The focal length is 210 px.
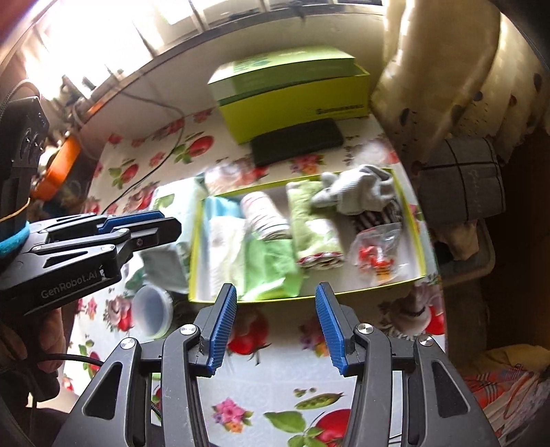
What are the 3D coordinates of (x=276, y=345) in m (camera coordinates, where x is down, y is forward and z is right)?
(0.133, 0.228, 0.002)

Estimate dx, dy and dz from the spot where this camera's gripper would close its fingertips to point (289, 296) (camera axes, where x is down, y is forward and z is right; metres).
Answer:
(0.032, 0.093, 0.015)

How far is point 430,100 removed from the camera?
10.15 inches

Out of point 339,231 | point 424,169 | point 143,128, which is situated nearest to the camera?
point 339,231

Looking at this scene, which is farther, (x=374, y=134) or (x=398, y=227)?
(x=374, y=134)

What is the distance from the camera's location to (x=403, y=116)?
0.306m

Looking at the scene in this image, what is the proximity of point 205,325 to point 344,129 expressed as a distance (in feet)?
1.266

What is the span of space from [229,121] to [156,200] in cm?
18.9

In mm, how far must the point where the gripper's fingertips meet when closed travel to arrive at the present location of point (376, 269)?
134

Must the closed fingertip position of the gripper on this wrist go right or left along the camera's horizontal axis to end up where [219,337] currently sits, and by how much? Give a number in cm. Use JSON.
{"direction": "left", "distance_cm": 2.4}

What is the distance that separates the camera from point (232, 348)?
0.238 m

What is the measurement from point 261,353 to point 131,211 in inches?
16.12

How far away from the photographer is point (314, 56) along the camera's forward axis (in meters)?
0.255

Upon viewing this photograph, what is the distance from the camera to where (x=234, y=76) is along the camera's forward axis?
26.2 centimetres

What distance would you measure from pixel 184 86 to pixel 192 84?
23 millimetres

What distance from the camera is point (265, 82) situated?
0.906ft

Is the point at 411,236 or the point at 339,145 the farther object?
the point at 339,145

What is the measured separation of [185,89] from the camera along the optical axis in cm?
41.4

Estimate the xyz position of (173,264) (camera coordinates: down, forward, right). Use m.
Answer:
(0.040, 0.256, -0.135)

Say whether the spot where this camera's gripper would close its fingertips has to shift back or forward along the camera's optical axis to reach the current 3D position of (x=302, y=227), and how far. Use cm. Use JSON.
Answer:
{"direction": "forward", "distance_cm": 10.8}

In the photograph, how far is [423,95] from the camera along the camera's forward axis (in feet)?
0.846

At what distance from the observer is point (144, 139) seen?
20.91 inches

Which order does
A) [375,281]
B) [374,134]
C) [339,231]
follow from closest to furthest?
[375,281] → [339,231] → [374,134]

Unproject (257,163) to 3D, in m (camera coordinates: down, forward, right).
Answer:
(-0.118, 0.345, -0.029)

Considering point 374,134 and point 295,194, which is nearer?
point 295,194

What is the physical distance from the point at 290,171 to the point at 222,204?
12.3 centimetres
